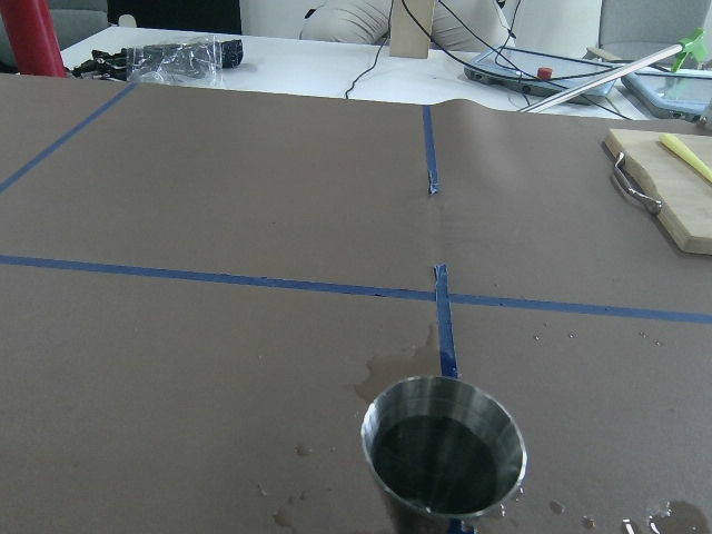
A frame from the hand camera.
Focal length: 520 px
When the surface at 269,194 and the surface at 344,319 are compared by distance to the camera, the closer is the surface at 344,319.
